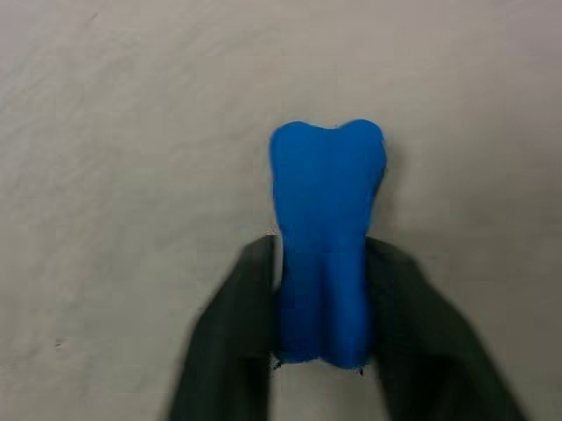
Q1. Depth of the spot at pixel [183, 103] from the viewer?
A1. 14.8 cm

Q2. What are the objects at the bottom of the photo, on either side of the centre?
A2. They appear to be the two fingers of the gripper.

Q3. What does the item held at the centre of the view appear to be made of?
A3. Possibly plastic or rubber

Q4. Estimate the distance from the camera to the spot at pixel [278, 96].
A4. 14.2 cm

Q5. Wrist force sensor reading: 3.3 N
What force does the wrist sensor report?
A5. 3.3 N

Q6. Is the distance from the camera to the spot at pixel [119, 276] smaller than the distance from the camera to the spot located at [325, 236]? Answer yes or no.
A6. No

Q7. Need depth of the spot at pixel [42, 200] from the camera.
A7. 14.3 cm

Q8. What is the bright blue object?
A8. An unidentified elongated item with a notched top end

